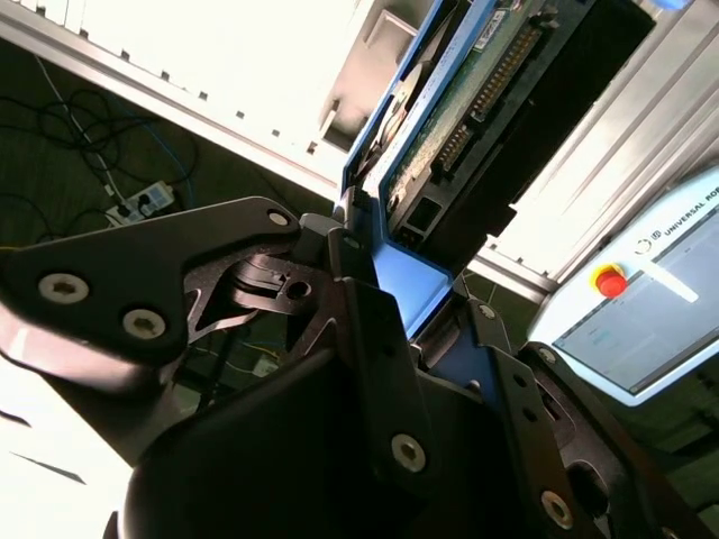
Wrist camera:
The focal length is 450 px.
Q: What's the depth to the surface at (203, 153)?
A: 133.7 cm
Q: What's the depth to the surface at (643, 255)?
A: 48.7 cm
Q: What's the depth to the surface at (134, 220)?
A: 143.6 cm
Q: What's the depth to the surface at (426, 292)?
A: 13.2 cm
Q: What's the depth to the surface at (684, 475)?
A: 205.8 cm
